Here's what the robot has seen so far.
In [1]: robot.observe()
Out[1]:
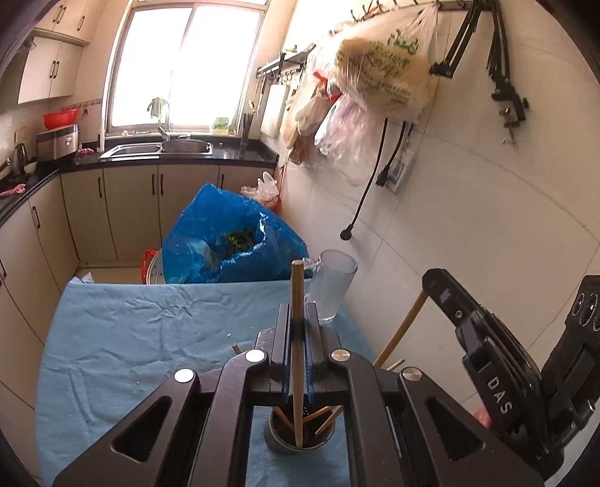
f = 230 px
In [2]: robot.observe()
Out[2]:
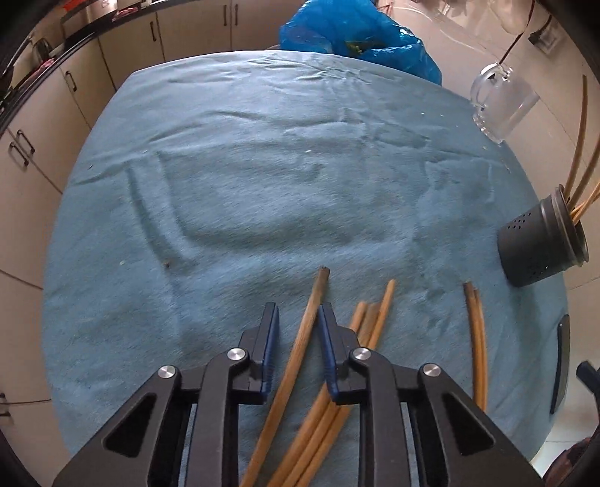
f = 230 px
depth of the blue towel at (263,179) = 6.2 inches
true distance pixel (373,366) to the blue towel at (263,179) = 5.4 inches
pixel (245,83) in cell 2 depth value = 8.0 inches
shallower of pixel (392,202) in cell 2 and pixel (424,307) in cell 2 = pixel (424,307) in cell 2
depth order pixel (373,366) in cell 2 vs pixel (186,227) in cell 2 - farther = pixel (186,227) in cell 2
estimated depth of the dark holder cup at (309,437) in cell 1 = 8.6 inches
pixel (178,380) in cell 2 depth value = 2.4 inches
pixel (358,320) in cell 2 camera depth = 5.2 inches
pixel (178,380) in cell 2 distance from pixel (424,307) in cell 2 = 6.0 inches
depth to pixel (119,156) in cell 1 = 38.7 inches
